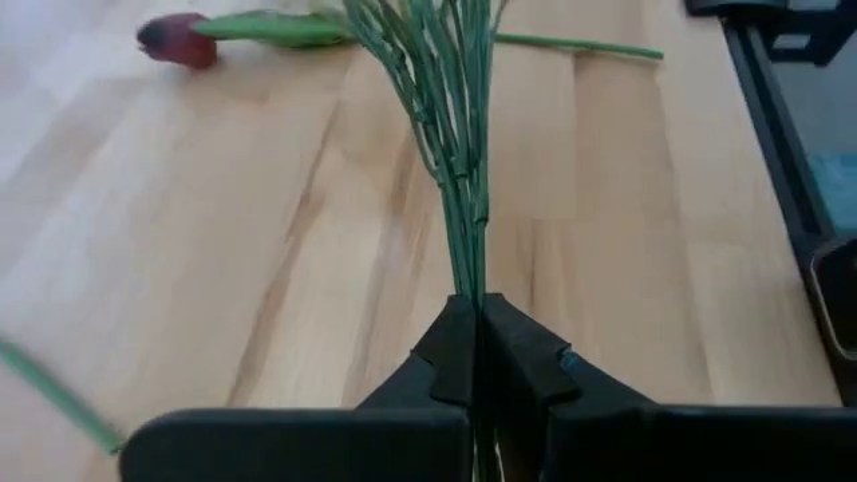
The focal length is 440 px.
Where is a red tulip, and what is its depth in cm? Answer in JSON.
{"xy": [174, 44], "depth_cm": 27.3}
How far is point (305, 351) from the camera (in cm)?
18.3
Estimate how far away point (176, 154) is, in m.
0.25
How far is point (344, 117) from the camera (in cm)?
25.8
